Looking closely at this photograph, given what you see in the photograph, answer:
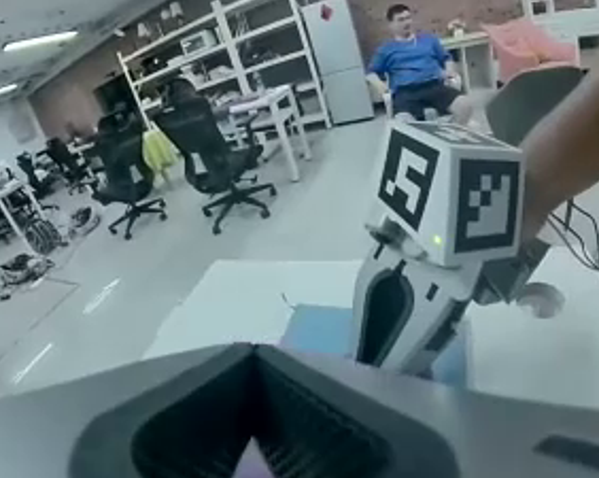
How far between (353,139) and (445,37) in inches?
73.62

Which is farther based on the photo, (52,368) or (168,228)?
(168,228)

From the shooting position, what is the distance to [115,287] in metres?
2.097

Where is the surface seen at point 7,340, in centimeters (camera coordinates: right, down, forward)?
(-209.7, 84.3, 177.7)

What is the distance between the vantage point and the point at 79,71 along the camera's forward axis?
4461 mm

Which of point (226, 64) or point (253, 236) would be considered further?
point (226, 64)

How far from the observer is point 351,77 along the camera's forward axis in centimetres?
356.7

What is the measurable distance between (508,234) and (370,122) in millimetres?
3893

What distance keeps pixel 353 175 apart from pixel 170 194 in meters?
2.054

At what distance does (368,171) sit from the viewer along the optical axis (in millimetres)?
2634

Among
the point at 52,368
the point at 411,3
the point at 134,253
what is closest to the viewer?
the point at 52,368

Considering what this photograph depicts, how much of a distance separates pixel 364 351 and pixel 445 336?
70mm

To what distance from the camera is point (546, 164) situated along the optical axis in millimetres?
203

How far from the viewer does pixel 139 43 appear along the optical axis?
4.007m

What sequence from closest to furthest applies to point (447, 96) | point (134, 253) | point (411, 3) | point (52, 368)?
point (52, 368), point (447, 96), point (134, 253), point (411, 3)

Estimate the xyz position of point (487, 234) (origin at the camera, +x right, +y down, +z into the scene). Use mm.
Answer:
(108, 0, 176)

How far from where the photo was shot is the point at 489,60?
10.907 ft

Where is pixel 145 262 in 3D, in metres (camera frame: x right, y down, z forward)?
(-1.169, 0.203, 2.289)

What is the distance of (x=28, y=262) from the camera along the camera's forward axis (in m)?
2.570

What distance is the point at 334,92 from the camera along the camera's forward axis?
372.3 centimetres

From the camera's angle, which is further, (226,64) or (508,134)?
(226,64)

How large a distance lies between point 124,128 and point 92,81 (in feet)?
12.043

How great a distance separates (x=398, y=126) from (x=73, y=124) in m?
6.907
